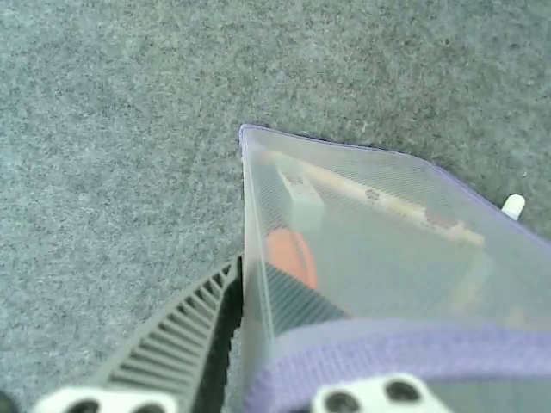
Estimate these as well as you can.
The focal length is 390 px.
(1) Along the viewing direction, how far away is point (154, 41), in centimeters? Roughly is fine. Return JSON.
Solution: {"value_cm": 22}
(2) Point (386, 75) and point (154, 41): distance, in centimeters? Roughly is fine. Return JSON.
Solution: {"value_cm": 13}
(3) Say how far point (485, 112) is from point (75, 22). Give it in centimeters. Roughly is fine. Return JSON.
Solution: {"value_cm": 24}
(4) From where this photo was taken, how far away is point (386, 75), in centimeters? Roughly is fine. Return JSON.
Solution: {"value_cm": 23}
(5) What's the range from the camera to point (186, 271), in centimeters? Roughly is fine. Return JSON.
Solution: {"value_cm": 24}
